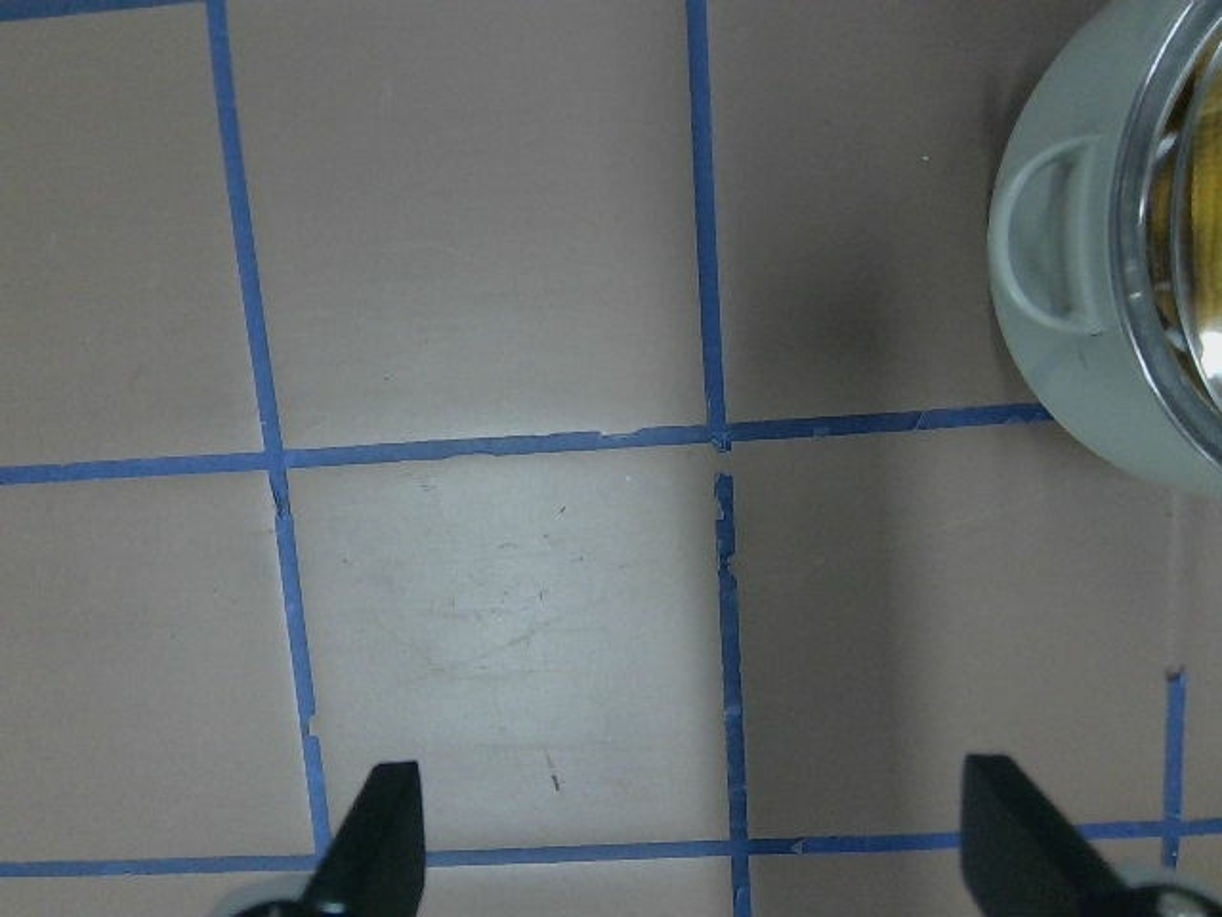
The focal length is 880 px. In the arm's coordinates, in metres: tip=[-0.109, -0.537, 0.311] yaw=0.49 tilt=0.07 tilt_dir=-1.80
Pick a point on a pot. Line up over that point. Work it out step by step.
Pot: pixel (1054, 239)
Where the gripper would land: (665, 477)
Error right in the picture ≈ 0.156 m
Error up in the picture ≈ 0.113 m
Picture right, in the arm's axes = (cos(yaw), sin(yaw)) = (cos(0.49), sin(0.49)) = (0.882, 0.471)
Picture up, in the arm's axes = (-sin(yaw), cos(yaw)) = (-0.471, 0.882)
Move = error right × picture right + error up × picture up = 0.156 × (0.882, 0.471) + 0.113 × (-0.471, 0.882) = (0.084, 0.173) m
New position = tip + move = (-0.109, -0.537) + (0.084, 0.173) = (-0.025, -0.364) m
Distance to move = √(0.084² + 0.173²) = 0.192 m
Lined up before the move (within 0.02 m)? 0.192 ≥ 0.02, so no
